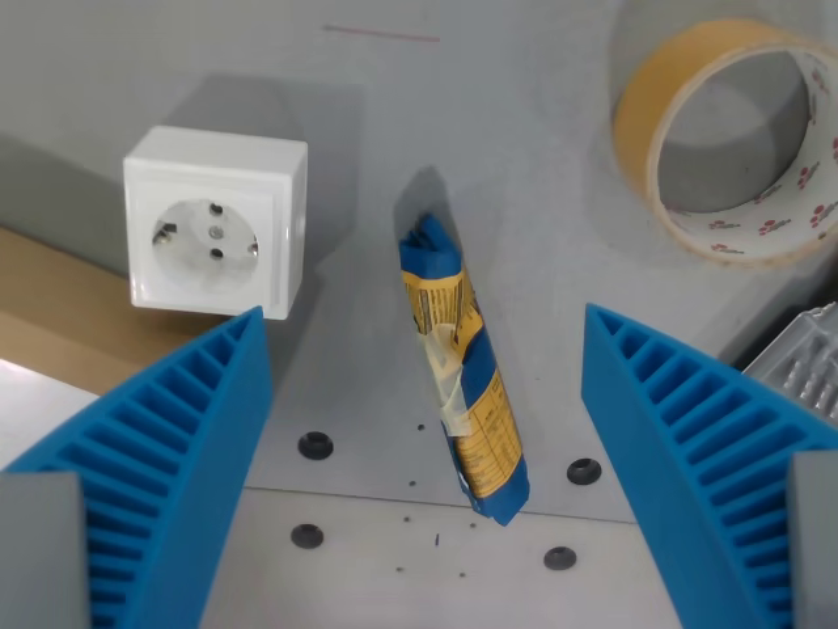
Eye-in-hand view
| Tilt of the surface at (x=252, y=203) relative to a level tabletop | 2° |
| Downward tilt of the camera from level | 63° |
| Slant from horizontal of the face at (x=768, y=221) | 89° |
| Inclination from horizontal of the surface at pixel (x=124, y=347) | 87° |
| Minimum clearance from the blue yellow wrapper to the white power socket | 39 mm |
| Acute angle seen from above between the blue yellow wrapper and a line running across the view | 74° |
